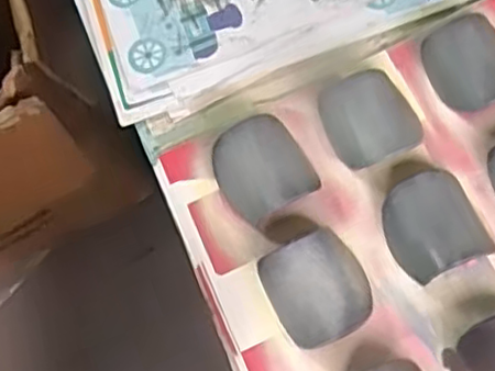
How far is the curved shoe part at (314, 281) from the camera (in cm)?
64.1
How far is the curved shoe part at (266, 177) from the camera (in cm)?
68.7
